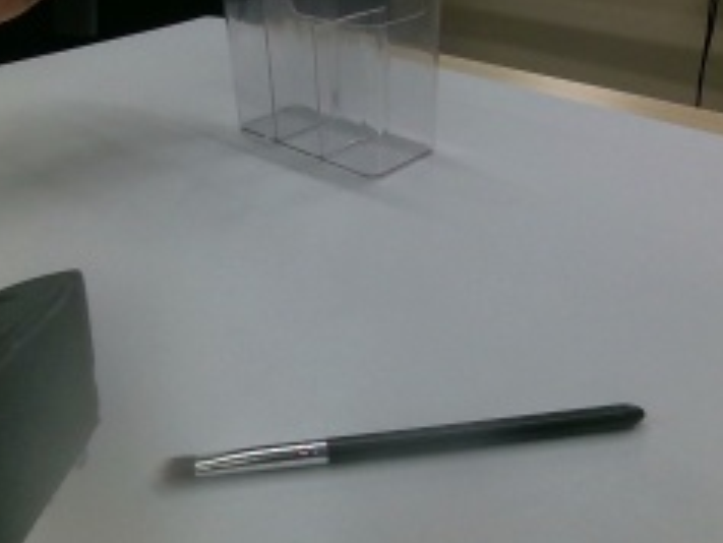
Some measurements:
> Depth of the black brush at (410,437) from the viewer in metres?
0.209 meters
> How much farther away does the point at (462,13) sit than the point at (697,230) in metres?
1.380 meters
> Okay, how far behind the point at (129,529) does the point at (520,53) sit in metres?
1.464 meters
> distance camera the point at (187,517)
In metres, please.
0.193 meters
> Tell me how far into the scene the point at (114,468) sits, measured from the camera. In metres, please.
0.208 meters
